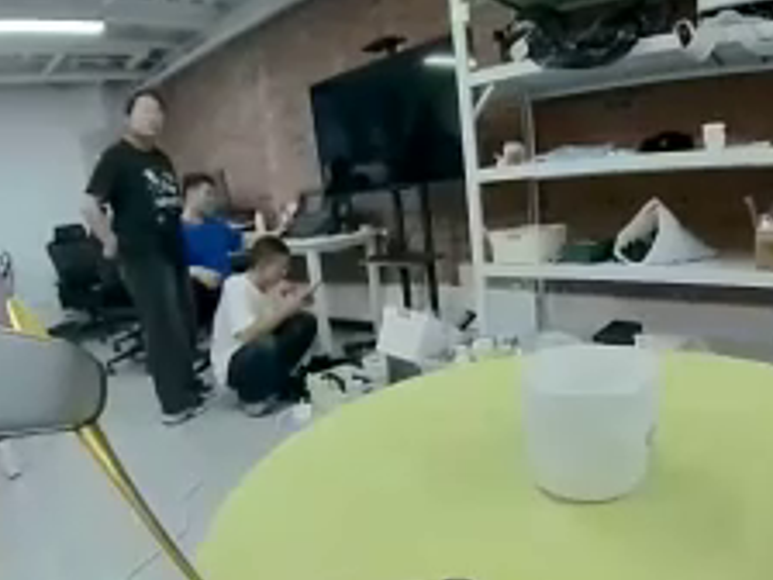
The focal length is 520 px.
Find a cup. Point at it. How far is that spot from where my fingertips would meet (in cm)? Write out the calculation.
Where the fingertips would meet: at (398, 568), depth ≈ 10.7 cm
Cup: at (588, 419), depth ≈ 34.2 cm
Forward = object depth - fingertip depth = 34.2 - 10.7 = 23.5 cm
Right of the fingertips ≈ 11.3 cm
Down from the fingertips ≈ 1.2 cm
Distance = √(forward² + right² + down²) = √(23.5² + 11.3² + 1.2²) = 26.1 cm
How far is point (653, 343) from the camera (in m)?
2.12
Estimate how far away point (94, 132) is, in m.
5.16
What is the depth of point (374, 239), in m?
3.65
